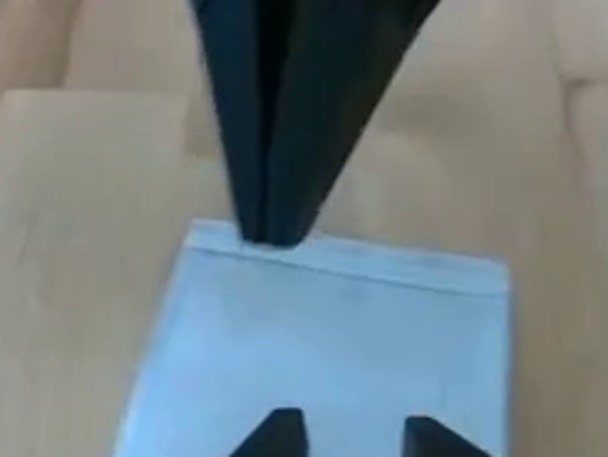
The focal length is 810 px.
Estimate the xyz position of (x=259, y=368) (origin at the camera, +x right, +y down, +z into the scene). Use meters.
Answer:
(-0.008, 0.025, 0.142)

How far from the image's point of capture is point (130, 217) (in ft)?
0.542

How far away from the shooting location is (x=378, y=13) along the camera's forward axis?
112mm

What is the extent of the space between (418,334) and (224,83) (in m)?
0.058

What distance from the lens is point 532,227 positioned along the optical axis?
168mm

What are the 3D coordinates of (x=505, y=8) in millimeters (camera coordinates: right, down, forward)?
(53, -57, 218)

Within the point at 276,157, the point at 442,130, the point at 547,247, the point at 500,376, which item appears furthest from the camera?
the point at 442,130

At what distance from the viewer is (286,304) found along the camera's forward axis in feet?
0.500

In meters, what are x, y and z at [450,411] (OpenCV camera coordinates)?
(0.026, 0.032, 0.139)

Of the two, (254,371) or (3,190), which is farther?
(3,190)

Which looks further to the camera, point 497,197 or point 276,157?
point 497,197

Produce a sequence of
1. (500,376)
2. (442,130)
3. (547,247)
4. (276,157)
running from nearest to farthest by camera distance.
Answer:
(276,157), (500,376), (547,247), (442,130)

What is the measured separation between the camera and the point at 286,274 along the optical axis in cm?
15.7

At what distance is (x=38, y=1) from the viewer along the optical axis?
212 millimetres

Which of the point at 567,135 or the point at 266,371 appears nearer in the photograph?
the point at 266,371

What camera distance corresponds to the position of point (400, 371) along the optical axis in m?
0.144

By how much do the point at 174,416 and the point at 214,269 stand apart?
33mm

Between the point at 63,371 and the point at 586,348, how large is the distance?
9.6cm

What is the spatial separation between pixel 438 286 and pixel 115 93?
8.9cm

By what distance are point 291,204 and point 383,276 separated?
0.127 ft

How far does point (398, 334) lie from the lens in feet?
0.487

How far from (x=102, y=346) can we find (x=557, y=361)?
83 mm

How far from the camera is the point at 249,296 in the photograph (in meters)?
0.153
